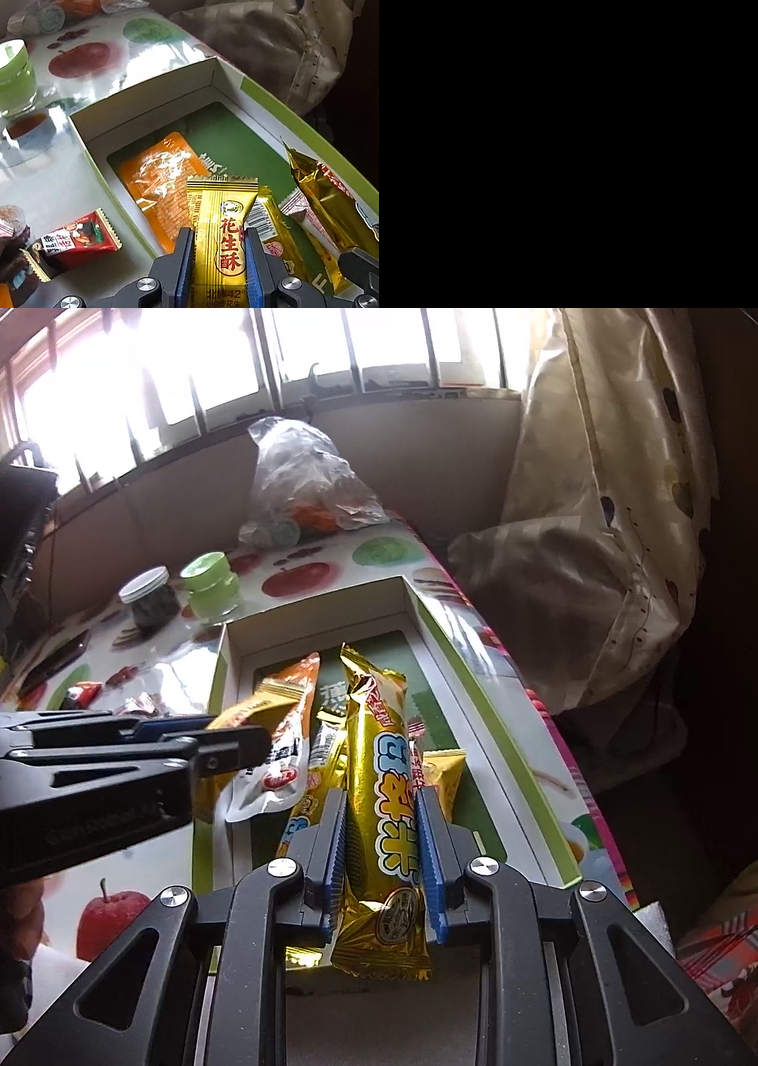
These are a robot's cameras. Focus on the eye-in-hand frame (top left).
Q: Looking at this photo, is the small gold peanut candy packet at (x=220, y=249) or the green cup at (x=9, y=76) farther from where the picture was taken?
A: The green cup.
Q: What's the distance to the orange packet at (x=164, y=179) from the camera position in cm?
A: 17.4 centimeters.
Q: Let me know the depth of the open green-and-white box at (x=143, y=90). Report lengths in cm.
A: 20.5 centimeters.
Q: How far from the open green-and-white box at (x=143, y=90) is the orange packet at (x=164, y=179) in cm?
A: 7.9 centimeters.
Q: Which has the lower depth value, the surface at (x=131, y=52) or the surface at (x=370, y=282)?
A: The surface at (x=370, y=282).
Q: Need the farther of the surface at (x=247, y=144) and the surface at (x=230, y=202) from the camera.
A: The surface at (x=247, y=144).
